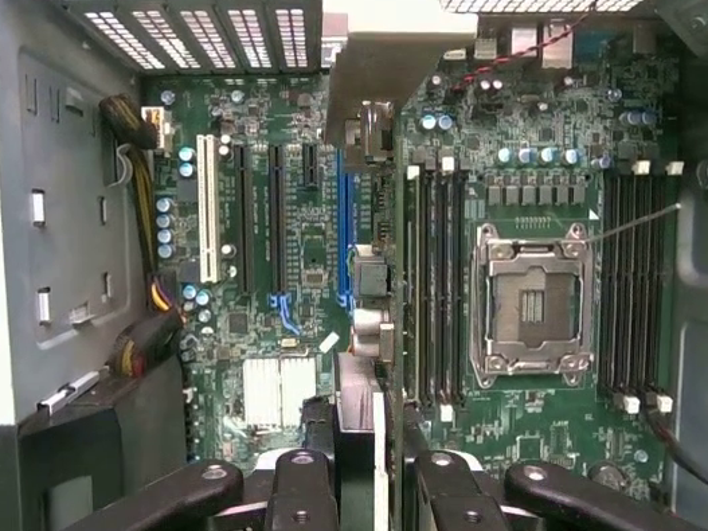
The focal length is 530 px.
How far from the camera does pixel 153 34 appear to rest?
0.793 feet

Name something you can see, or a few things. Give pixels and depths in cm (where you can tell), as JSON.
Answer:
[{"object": "CPU socket", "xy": [534, 308], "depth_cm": 33.2}, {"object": "gpu", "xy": [358, 381]}]

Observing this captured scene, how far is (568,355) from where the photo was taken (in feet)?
1.097

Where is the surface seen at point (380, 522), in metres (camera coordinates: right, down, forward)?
(0.006, 0.059, 0.120)

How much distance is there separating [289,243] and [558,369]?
0.184 meters

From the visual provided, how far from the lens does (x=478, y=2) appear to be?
10.61 inches

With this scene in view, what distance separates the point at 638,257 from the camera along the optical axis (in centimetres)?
33.2

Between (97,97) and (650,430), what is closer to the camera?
(97,97)

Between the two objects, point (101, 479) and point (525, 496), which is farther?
point (101, 479)

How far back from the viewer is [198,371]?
1.063 feet

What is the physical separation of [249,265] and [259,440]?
11.0 cm

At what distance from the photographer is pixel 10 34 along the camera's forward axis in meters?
0.179

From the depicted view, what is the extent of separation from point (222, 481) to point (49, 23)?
0.657 feet

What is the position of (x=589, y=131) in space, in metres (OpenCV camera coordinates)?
(0.144, -0.082, 0.329)

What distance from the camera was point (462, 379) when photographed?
1.098 ft

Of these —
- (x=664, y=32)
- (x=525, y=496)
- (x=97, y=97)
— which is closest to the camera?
(x=525, y=496)

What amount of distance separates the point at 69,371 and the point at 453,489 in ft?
0.606

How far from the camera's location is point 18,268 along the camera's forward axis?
0.183 meters
